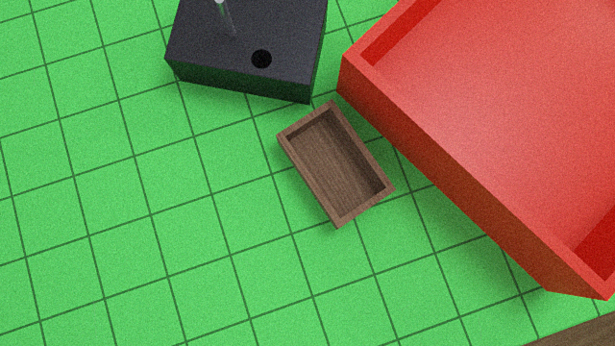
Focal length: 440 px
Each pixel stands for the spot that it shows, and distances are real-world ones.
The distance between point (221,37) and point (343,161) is 4.8 in.
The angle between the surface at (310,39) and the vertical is 90°.
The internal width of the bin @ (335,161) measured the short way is 1.5 in.
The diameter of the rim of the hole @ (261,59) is 0.6 in.
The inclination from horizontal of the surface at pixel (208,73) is 90°.
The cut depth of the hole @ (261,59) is 1.0 in.
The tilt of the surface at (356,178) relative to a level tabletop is 0°.
